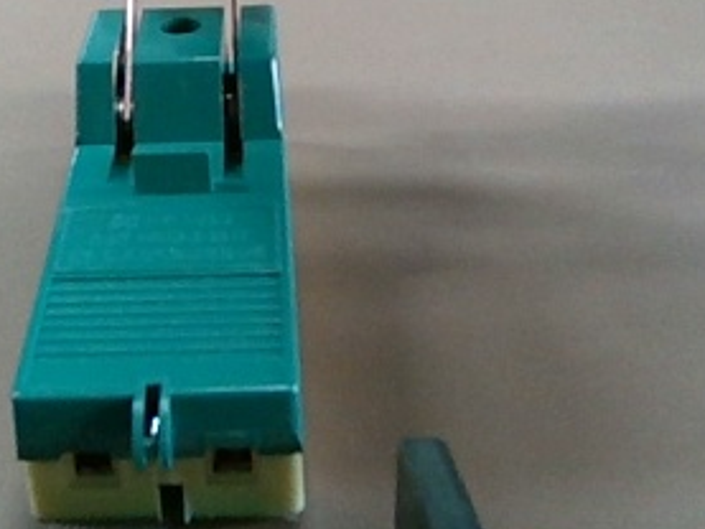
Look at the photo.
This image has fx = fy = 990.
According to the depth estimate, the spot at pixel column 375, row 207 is 0.234 meters from the camera.
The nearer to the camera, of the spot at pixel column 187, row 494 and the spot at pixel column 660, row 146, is the spot at pixel column 187, row 494.
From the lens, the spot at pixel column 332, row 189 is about 0.240 meters away.
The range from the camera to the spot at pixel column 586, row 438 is 0.181 meters.
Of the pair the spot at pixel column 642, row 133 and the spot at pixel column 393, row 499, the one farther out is the spot at pixel column 642, row 133.
